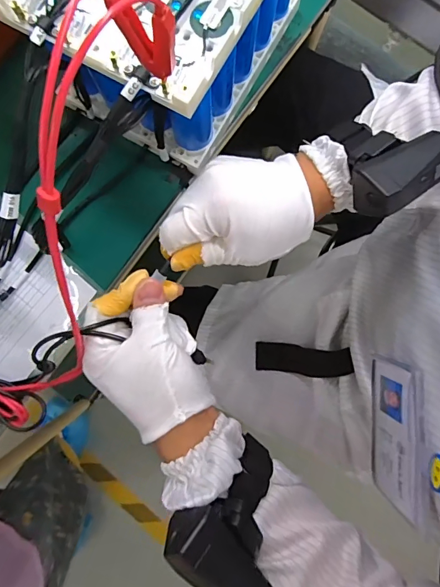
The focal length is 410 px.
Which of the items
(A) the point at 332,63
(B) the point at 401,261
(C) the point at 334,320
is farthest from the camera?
(A) the point at 332,63

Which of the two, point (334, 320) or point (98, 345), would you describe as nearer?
point (98, 345)

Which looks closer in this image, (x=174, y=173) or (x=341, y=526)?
(x=341, y=526)

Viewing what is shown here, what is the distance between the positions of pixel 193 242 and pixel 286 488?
0.192 m

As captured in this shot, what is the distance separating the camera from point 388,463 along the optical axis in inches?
12.71

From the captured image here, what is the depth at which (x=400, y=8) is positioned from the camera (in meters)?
0.495

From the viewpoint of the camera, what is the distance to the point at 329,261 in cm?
47.7

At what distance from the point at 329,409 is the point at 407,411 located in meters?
0.189

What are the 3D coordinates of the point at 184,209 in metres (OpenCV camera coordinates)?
(-0.025, -0.062, 0.282)

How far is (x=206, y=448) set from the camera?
311 mm

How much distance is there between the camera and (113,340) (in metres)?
0.305

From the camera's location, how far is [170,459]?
309 mm

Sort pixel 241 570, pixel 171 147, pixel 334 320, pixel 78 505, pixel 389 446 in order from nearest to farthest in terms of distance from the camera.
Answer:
1. pixel 241 570
2. pixel 389 446
3. pixel 171 147
4. pixel 334 320
5. pixel 78 505

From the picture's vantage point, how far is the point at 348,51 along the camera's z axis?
0.824 m

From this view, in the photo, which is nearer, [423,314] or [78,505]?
[423,314]

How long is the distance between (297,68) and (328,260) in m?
0.266

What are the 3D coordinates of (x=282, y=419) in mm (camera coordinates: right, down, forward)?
(73, 138, 519)

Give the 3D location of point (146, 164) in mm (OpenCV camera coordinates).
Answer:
(-80, -144, 428)

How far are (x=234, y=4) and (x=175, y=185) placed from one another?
196mm

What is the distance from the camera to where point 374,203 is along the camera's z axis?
254mm

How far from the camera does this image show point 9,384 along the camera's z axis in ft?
1.369

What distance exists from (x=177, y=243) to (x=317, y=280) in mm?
238

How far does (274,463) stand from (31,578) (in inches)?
22.44
